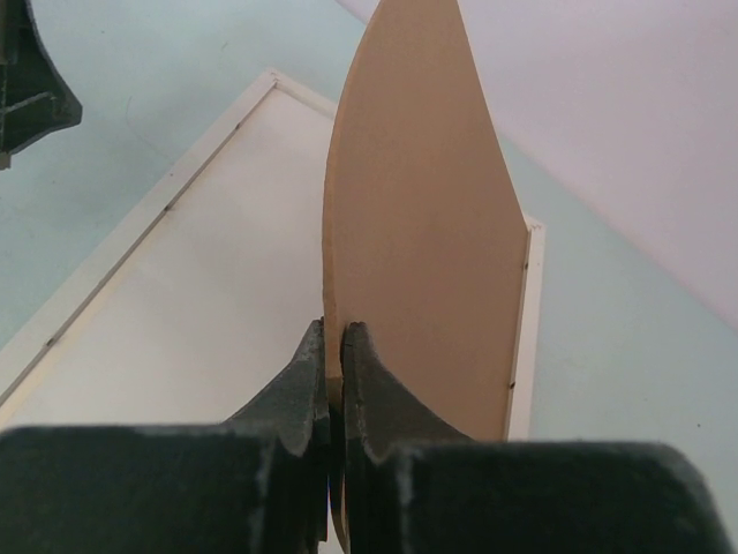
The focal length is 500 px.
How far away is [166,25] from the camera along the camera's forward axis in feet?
1.702

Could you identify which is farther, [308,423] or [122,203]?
[122,203]

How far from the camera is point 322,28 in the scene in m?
0.631

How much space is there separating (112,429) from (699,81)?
64.3cm

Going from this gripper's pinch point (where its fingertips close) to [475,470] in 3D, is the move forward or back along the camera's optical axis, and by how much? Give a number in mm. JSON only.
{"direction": "back", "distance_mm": 117}

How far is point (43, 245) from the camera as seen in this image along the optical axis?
0.336 m

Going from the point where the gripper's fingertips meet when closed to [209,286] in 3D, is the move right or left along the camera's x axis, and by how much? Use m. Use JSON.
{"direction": "left", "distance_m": 0.109}

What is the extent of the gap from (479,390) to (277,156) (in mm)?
273

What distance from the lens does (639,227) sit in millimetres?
633

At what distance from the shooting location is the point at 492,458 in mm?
33

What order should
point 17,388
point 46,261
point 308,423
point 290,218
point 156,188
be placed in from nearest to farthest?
point 308,423, point 17,388, point 46,261, point 156,188, point 290,218

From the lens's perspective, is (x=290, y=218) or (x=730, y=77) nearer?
(x=290, y=218)

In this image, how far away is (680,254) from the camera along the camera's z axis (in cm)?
62.5

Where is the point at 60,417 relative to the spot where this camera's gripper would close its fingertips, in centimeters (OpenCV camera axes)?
(-17.2, 6.5, 13.1)

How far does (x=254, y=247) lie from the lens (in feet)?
1.299

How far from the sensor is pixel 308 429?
0.247ft

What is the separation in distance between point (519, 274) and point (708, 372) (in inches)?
10.69

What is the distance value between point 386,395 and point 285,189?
1.224ft

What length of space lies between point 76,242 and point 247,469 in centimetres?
37.7

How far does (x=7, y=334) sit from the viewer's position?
29.5 cm

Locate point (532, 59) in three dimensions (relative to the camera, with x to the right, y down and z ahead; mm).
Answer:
(192, -257, 595)

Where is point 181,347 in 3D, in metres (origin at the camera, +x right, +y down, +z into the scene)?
(-0.127, 0.048, 0.331)

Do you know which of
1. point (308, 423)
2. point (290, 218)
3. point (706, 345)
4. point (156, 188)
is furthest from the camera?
point (706, 345)

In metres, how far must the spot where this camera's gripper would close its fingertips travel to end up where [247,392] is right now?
0.208

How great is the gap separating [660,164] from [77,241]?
602mm

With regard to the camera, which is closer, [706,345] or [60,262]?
[60,262]

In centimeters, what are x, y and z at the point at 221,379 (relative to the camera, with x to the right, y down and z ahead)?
(-10.0, 6.9, 33.1)
